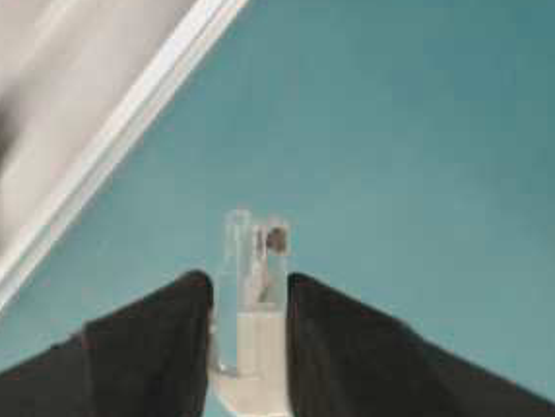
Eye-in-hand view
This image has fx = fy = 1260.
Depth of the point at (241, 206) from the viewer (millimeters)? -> About 236 mm
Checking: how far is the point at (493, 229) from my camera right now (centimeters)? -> About 23 cm
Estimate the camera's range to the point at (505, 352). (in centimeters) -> About 24 cm
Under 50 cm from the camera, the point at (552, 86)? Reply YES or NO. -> YES
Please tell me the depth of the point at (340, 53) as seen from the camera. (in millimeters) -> About 234 mm
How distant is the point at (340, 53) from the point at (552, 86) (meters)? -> About 0.04 m
